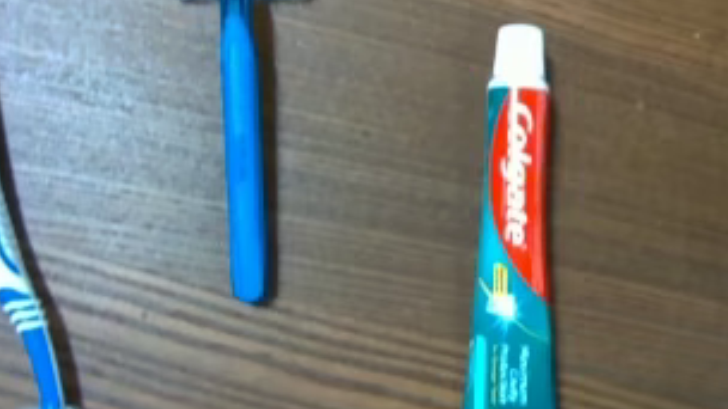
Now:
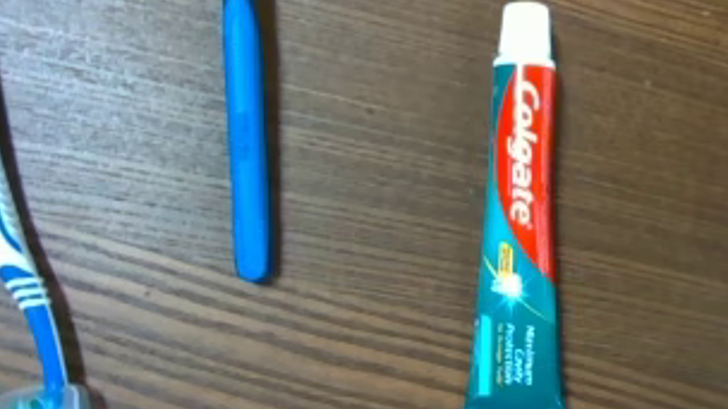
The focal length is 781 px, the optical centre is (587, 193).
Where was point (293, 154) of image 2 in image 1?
[290, 176]
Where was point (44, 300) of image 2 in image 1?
[41, 322]
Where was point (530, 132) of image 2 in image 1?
[524, 154]
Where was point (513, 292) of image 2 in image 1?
[508, 313]
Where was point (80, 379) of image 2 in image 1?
[76, 401]
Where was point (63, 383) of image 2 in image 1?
[60, 406]
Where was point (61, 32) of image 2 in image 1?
[60, 56]
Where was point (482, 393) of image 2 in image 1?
out of view
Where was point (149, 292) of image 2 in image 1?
[146, 314]
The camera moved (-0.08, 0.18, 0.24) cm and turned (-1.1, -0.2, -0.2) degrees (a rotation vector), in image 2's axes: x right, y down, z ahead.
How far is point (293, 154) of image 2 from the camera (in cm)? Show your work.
Same point in image 1: (290, 176)
Lens distortion: small
Without the rotation = (290, 176) rotated by (1.1, 0.2, 0.2) degrees = (293, 160)
Disparity in y = 160 - 154 = 6 px, too small to triangulate
Depth by eye ~ 25.8 cm
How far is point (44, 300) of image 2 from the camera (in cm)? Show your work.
Same point in image 1: (41, 322)
Lens distortion: too large to triangulate
Depth by eye ~ 23.0 cm
